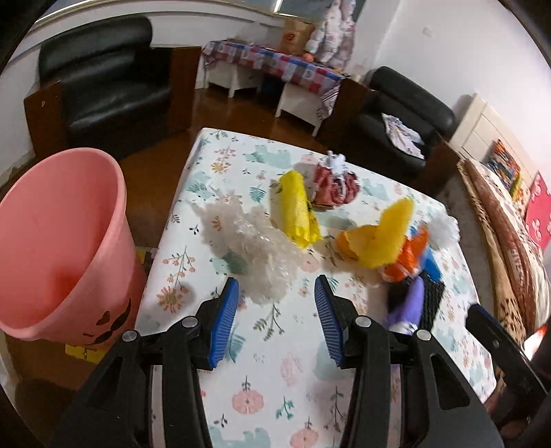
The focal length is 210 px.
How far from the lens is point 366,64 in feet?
4.372

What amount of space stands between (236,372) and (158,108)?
112.2 cm

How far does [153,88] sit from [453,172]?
5.892 ft

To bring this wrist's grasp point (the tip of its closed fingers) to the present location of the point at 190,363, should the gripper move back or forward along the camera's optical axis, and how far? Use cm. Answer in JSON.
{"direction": "back", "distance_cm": 7.5}

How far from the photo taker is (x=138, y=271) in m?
0.219

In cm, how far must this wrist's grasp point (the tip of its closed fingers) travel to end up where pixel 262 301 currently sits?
5.1

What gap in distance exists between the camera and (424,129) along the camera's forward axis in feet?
4.131

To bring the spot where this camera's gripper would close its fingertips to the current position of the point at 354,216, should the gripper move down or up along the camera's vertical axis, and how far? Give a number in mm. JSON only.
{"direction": "up", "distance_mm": 49}

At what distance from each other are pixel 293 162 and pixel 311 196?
3.15 inches

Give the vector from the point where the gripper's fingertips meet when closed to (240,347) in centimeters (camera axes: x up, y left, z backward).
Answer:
(-5.7, 2.7, -1.1)

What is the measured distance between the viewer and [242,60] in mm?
1335

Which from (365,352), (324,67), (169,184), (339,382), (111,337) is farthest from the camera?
(324,67)

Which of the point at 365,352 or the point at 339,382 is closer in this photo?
the point at 365,352

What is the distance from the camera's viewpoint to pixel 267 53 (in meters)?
1.209

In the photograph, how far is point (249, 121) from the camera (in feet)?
4.682

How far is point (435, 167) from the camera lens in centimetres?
102.8

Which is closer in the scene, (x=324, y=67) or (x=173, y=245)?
(x=173, y=245)

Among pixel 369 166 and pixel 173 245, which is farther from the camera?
pixel 369 166

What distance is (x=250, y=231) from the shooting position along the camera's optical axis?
0.536ft

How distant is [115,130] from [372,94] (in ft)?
5.023

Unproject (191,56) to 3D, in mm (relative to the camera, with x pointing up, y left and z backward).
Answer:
(853, 424, -738)

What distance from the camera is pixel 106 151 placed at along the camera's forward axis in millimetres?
705

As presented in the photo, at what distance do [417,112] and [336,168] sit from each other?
1.692m

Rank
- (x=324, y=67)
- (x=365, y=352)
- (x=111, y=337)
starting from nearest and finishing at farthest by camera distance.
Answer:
(x=365, y=352)
(x=111, y=337)
(x=324, y=67)

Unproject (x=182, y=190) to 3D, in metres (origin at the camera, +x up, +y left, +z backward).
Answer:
(0.039, 0.101, -0.208)

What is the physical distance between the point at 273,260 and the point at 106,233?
0.132 m

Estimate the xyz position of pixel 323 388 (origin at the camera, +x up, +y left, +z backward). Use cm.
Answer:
(-13.2, -3.8, -13.4)
